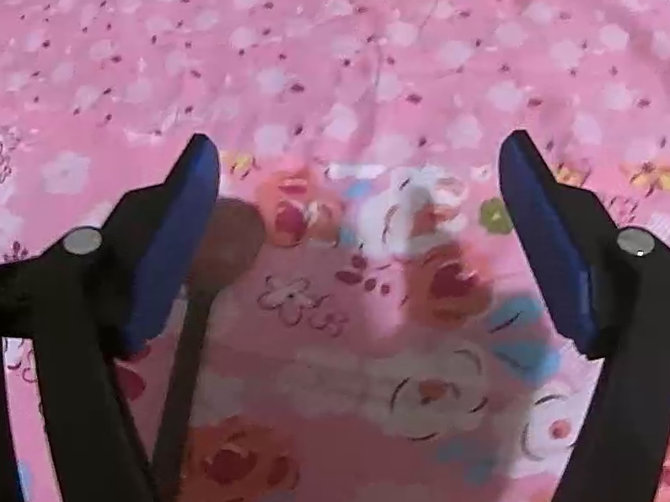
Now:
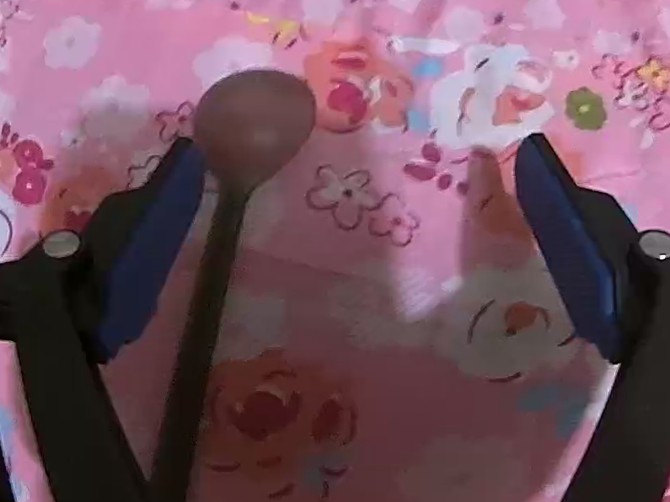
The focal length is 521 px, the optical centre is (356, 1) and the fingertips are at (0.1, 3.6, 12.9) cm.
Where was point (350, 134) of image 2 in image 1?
[294, 249]
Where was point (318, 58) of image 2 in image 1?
[268, 186]
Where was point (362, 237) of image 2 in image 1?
[303, 330]
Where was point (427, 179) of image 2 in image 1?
[356, 283]
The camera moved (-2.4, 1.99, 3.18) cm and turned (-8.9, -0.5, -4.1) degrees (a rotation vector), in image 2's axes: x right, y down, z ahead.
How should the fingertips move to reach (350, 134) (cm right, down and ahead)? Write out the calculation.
Same point in image 1: (294, 249)
Lens distortion: too large to triangulate
Depth ≈ 14.4 cm
Right of the camera = (x - centre x) × depth / focal length = (350 - 356) × 14.4 / 521 = -0.2 cm
Down from the camera = (y - centre y) × depth / focal length = (134 - 1) × 14.4 / 521 = 3.7 cm
From the fingertips = (right, down, depth) - fingertips = (-0.2, 3.7, 14.4) - (0.1, 3.6, 12.9) = (-0.3, 0.1, 1.5) cm
Would closing now pinch that exact spot? maybe
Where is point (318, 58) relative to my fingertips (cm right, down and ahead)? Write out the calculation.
Same point in image 1: (268, 186)
Lens distortion: too large to triangulate
Depth ≈ 16.3 cm
Right of the camera = (x - centre x) × depth / focal length = (318 - 356) × 16.3 / 521 = -1.2 cm
Down from the camera = (y - centre y) × depth / focal length = (58 - 1) × 16.3 / 521 = 1.8 cm
From the fingertips = (right, down, depth) - fingertips = (-1.2, 1.8, 16.3) - (0.1, 3.6, 12.9) = (-1.3, -1.8, 3.4) cm
Would closing now pinch that exact spot? no
